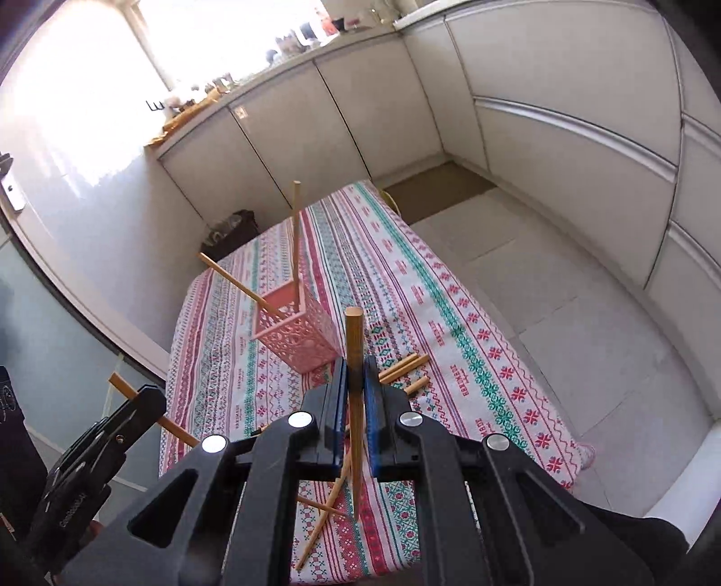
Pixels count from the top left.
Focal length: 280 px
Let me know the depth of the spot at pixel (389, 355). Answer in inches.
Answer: 13.3
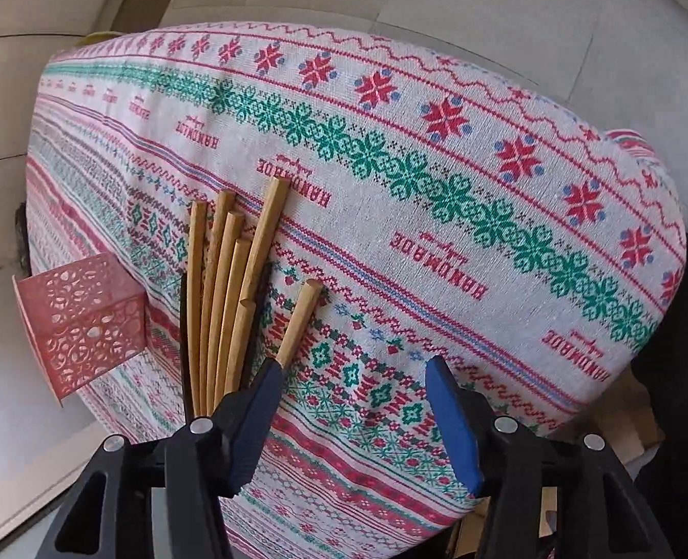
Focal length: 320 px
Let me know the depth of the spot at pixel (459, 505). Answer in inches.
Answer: 5.7
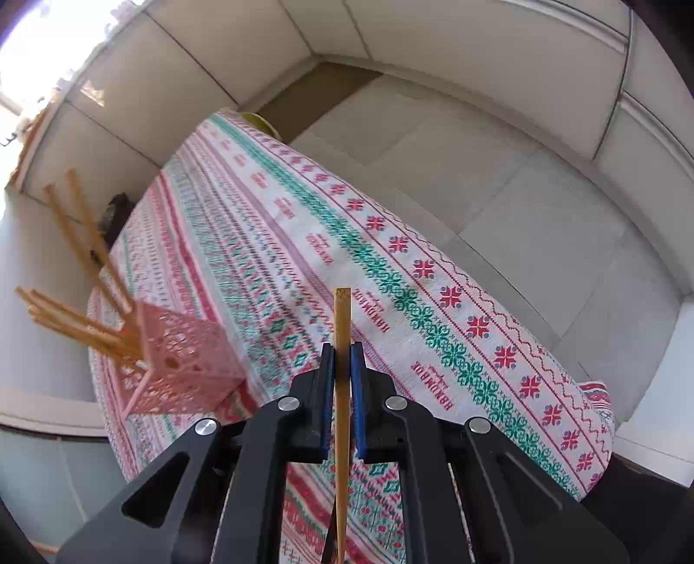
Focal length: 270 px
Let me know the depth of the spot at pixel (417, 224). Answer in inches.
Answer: 21.0
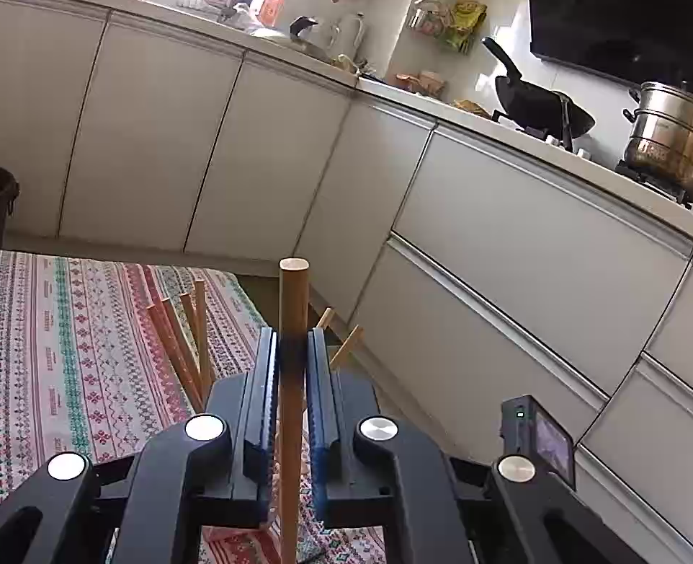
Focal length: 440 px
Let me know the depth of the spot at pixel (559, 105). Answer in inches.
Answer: 39.3
